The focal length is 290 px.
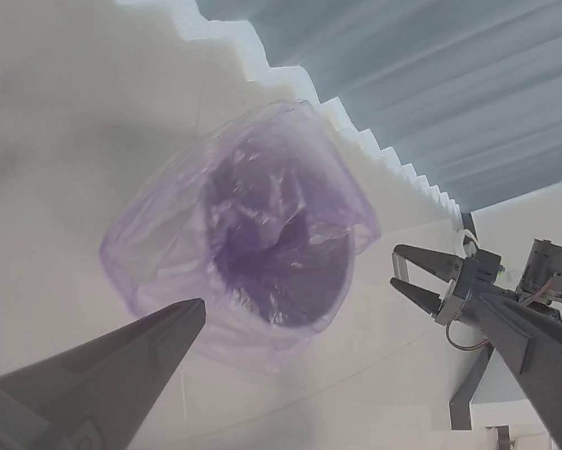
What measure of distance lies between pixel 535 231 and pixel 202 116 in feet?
7.73

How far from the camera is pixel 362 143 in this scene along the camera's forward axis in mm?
1040

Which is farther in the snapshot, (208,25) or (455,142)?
(455,142)

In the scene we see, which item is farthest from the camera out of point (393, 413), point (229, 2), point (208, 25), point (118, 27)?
point (393, 413)

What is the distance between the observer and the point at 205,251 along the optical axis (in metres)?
0.23

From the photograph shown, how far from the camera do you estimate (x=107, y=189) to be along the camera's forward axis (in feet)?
1.30

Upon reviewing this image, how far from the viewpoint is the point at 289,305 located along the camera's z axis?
0.30 metres

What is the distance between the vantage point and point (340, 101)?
873mm

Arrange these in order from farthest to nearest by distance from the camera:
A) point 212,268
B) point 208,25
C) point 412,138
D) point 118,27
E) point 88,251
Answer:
point 412,138 > point 208,25 > point 118,27 > point 88,251 > point 212,268

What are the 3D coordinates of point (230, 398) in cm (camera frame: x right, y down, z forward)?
(-9.0, 28.7, 46.0)

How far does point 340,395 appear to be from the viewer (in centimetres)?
64.7

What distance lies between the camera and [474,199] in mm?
1721

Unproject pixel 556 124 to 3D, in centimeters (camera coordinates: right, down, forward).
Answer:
(116.2, -37.4, 82.9)

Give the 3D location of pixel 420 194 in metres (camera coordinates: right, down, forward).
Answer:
(0.740, -0.147, 1.423)

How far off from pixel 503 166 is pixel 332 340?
1.32m

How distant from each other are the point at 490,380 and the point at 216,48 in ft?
5.93

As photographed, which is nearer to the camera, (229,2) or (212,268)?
(212,268)

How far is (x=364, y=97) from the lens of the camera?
0.83 metres

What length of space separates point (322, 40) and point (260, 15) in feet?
0.54

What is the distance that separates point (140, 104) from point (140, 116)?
0.02 m

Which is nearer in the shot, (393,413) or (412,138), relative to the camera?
(393,413)

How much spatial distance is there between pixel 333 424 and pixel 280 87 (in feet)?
2.78

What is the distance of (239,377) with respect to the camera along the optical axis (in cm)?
48.5
